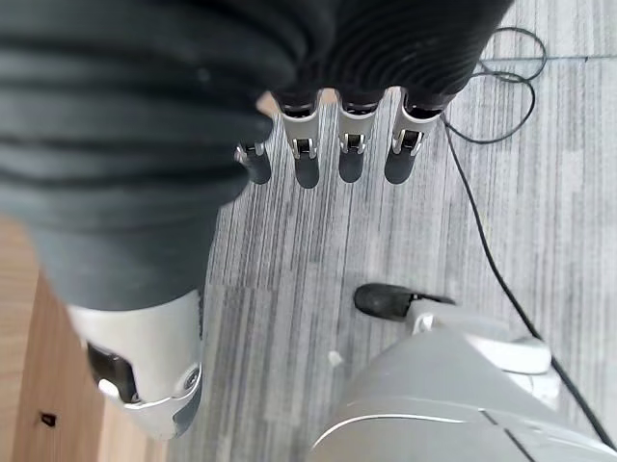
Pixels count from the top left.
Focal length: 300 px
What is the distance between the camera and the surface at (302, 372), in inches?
23.1 in
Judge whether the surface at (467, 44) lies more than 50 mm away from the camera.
yes
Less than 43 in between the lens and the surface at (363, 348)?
yes
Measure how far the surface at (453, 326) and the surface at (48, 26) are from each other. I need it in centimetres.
31.1 cm
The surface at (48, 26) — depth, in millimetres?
37 mm
